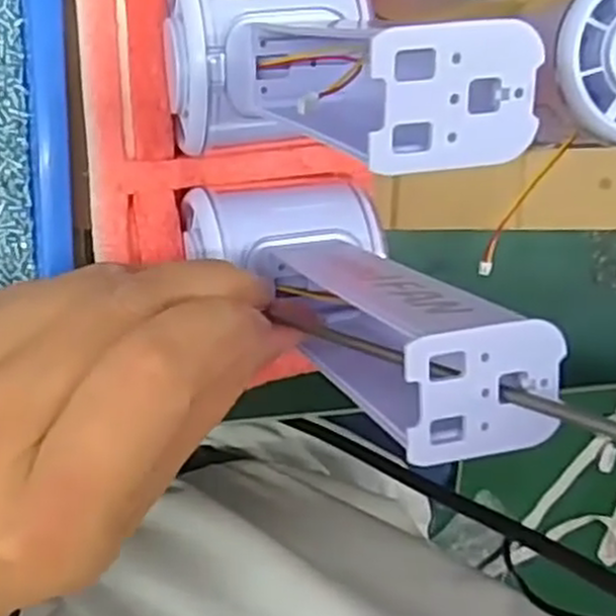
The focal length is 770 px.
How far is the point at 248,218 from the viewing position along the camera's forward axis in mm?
246

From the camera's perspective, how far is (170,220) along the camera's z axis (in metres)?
0.250

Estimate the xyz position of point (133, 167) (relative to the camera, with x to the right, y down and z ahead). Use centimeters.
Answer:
(-5.7, -4.6, 24.3)

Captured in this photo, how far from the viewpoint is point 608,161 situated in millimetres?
339

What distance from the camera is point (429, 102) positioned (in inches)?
5.59

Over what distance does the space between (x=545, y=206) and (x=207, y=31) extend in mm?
175

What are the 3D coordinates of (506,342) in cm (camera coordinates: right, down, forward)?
(3.6, 0.6, 15.6)

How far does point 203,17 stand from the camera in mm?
215

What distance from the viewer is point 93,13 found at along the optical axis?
0.228 m

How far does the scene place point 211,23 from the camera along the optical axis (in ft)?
0.707

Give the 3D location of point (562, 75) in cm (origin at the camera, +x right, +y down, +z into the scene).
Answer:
(8.0, -7.6, 26.4)

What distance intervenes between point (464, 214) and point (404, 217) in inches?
1.01

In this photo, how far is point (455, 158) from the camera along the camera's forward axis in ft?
0.484

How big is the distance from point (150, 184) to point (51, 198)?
1.60 inches

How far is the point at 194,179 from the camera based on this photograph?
250 mm
